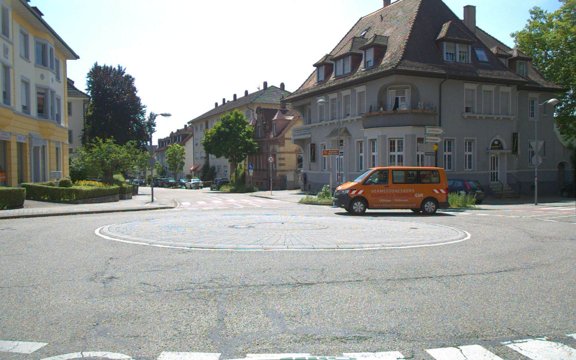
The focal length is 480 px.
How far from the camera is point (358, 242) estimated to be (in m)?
9.93

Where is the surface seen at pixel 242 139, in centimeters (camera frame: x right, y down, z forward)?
(-572, -402, 5476)

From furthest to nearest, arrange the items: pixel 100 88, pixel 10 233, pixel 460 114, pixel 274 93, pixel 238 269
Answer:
pixel 274 93
pixel 100 88
pixel 460 114
pixel 10 233
pixel 238 269

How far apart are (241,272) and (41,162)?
32.0 meters

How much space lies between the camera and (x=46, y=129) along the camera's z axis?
3453 cm

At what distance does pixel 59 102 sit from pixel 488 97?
1349 inches

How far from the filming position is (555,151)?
1644 inches

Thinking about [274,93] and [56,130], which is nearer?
[56,130]

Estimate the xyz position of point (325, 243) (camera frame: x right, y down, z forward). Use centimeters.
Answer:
(66, 127, 973)

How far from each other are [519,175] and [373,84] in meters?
15.3

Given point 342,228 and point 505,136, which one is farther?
point 505,136

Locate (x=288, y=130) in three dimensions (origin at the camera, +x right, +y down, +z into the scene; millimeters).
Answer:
(-502, -4905, 53098)

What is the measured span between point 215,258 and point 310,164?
38.2 meters

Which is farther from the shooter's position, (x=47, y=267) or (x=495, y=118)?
(x=495, y=118)

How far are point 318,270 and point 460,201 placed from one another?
18563 mm

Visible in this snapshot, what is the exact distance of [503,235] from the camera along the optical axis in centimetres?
1233

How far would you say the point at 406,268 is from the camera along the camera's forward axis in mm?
7633

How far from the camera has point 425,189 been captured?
20194mm

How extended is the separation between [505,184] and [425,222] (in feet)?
77.6

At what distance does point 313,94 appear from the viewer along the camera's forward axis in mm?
41533

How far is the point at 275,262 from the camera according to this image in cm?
793

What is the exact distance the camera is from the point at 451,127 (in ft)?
113

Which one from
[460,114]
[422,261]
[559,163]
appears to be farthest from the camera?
[559,163]
